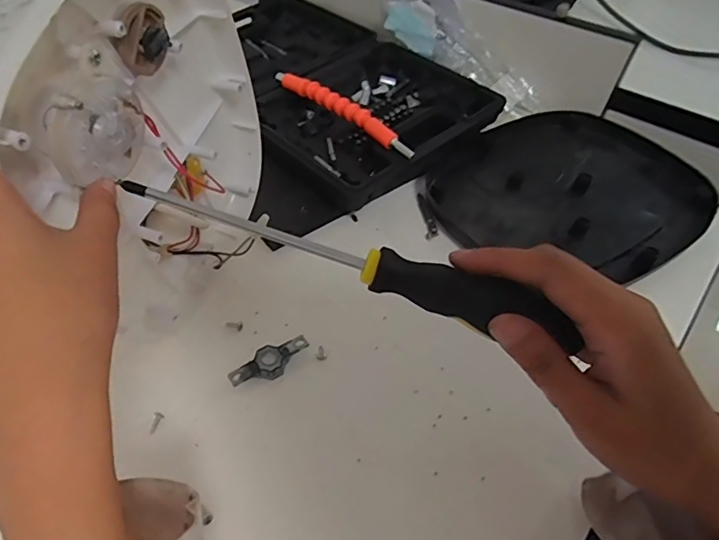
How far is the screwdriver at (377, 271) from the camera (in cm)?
24.4
